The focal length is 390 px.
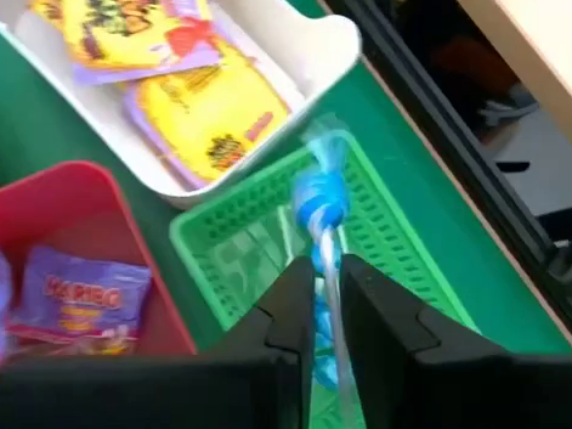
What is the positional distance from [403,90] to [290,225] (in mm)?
133

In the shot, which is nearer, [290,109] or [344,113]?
[290,109]

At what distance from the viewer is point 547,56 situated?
0.998ft

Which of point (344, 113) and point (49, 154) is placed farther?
point (344, 113)

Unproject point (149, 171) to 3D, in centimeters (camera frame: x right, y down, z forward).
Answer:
(-8.4, -2.6, 24.4)

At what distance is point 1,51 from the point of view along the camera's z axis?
254 millimetres

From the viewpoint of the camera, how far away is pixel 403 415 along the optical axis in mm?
63

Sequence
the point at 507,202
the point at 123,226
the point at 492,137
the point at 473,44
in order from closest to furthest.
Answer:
the point at 123,226
the point at 507,202
the point at 473,44
the point at 492,137

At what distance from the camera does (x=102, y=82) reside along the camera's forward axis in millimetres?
215

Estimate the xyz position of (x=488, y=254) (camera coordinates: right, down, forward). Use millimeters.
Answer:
(147, 29, 286)

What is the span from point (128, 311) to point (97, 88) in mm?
139

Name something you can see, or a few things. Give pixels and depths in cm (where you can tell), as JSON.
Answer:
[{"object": "green bin", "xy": [251, 255], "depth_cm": 25.3}, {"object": "rope toy", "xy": [320, 202]}]

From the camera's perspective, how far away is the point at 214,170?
0.775ft

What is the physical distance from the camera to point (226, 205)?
0.212 meters

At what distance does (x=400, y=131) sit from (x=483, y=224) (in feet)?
0.300

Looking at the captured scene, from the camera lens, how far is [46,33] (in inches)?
10.24

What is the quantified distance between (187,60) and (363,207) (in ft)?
0.441

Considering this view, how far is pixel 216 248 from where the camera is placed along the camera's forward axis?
25.0 centimetres
